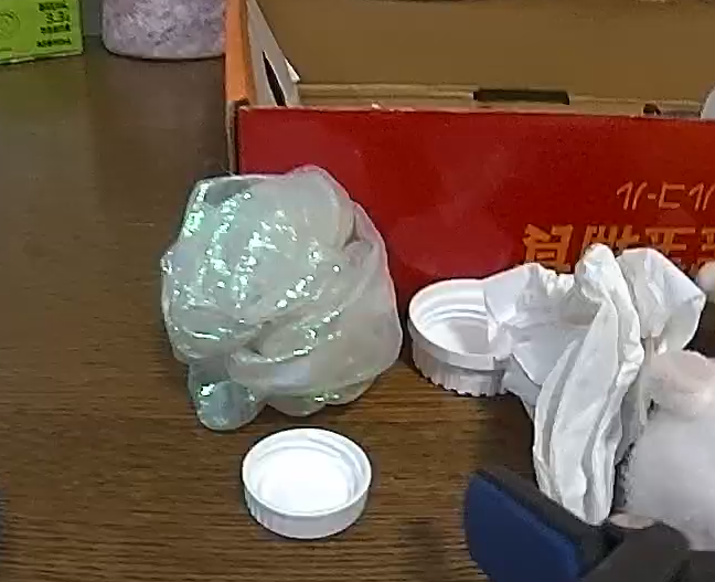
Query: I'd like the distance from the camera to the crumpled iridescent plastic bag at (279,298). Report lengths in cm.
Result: Approximately 19.5 centimeters.
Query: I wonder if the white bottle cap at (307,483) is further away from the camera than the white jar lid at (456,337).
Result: no
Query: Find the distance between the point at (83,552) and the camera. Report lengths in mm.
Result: It's about 180 millimeters away.
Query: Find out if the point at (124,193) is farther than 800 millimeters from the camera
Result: no
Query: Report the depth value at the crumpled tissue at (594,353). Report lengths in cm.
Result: Looks like 17.9 centimeters.
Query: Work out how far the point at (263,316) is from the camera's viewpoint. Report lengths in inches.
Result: Looks like 7.6 inches.
